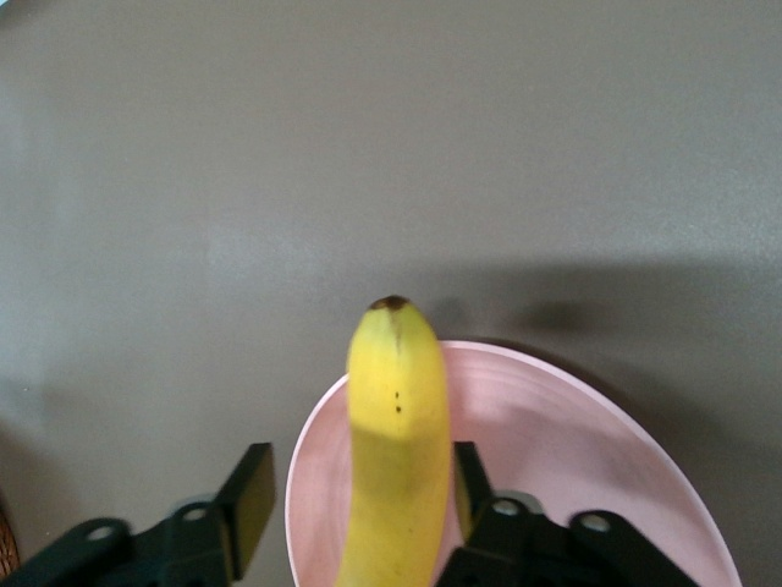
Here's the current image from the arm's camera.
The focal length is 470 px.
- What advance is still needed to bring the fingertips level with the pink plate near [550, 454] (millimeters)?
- 29 mm more.
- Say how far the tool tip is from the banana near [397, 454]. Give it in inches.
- roughly 0.5 in
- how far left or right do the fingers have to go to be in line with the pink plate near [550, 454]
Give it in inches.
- I'd say 3.0 in right.
